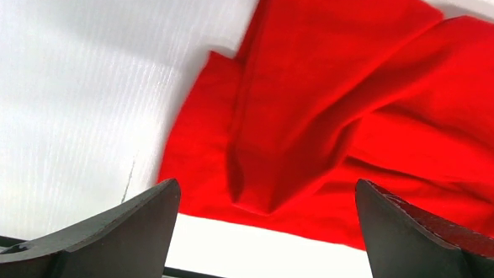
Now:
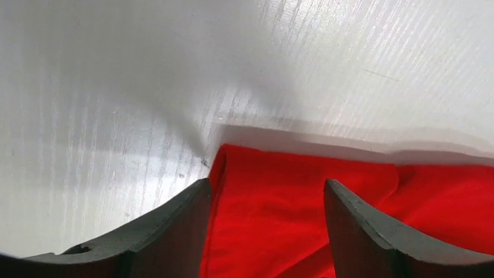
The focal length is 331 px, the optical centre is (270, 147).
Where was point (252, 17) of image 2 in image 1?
out of view
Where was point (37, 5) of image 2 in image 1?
out of view
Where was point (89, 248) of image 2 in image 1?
on the gripper
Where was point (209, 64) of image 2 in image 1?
out of view
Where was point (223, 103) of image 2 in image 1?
out of view
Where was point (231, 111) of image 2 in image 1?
out of view
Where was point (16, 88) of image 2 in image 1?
out of view
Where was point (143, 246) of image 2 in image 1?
on the gripper
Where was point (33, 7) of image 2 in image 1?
out of view
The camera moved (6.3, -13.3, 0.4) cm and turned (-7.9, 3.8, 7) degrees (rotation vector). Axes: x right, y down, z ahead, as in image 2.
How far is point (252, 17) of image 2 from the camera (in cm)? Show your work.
In image 1: out of view, so can't triangulate
Depth by eye ≈ 12.2 cm
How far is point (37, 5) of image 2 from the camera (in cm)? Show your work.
In image 1: out of view, so can't triangulate
Depth by eye ≈ 10.4 cm
